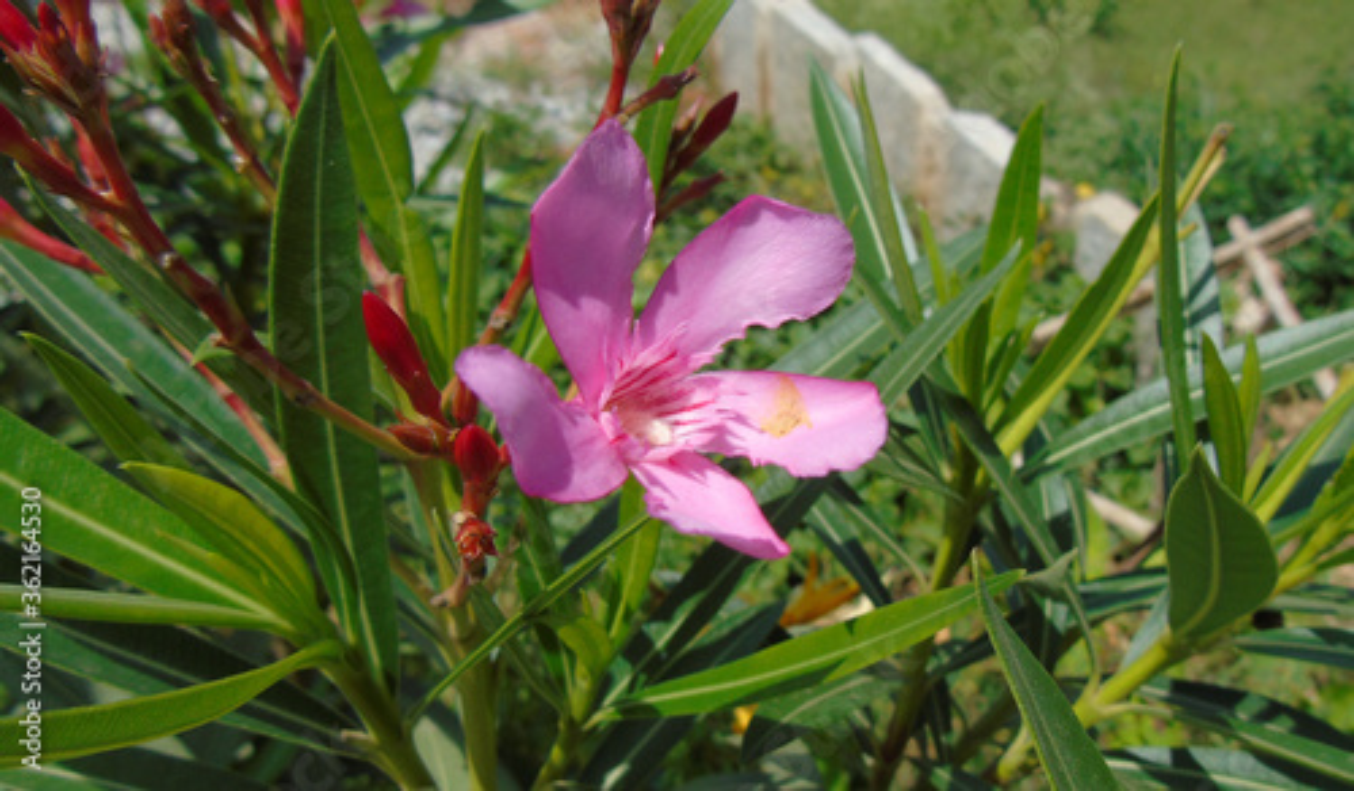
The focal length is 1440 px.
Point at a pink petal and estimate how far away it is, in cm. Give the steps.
Pixel: (591, 253)
Edges: (583, 399), (605, 123)
Apparent size = sqrt((605 - 583)^2 + (399 - 123)^2) = 277 px
Physical size ≈ 3.6 cm
Distance = focal length * physical size / apparent size = 1440 * 3.6 / 277 = 18.7 cm
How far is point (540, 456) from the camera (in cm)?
17.4
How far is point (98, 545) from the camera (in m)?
0.194
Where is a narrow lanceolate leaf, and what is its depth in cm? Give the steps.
Pixel: (329, 361)
Edges: (323, 58), (383, 675)
Apparent size = sqrt((383 - 323)^2 + (675 - 58)^2) = 620 px
Physical size ≈ 8.0 cm
Distance = focal length * physical size / apparent size = 1440 * 8.0 / 620 = 18.6 cm
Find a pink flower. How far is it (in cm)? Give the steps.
Pixel: (672, 350)
Edges: (537, 204), (786, 551)
Apparent size = sqrt((786 - 537)^2 + (551 - 204)^2) = 427 px
Physical size ≈ 5.8 cm
Distance = focal length * physical size / apparent size = 1440 * 5.8 / 427 = 19.6 cm
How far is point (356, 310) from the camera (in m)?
0.185
